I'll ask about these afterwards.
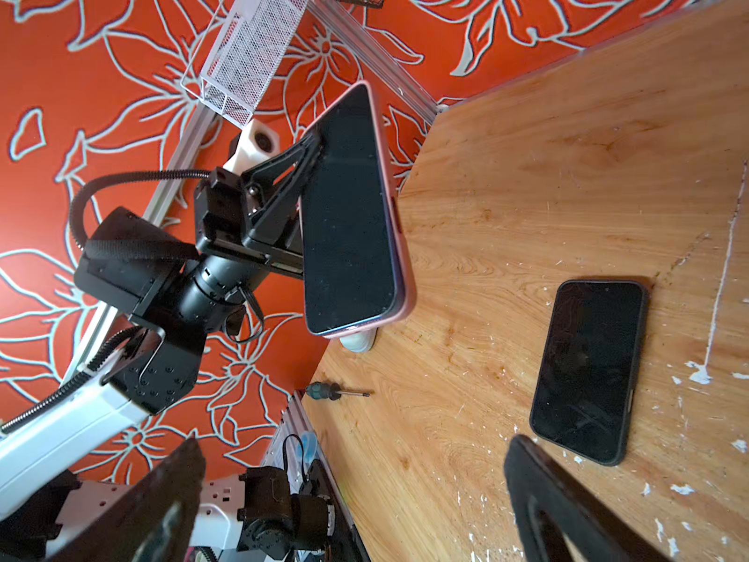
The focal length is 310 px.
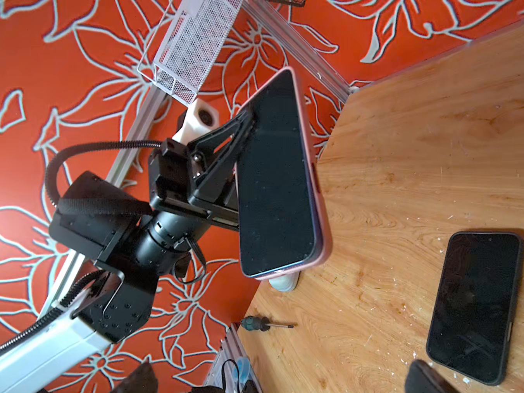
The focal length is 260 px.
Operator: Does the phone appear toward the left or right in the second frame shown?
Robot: Right.
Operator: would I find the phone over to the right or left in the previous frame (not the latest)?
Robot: Right.
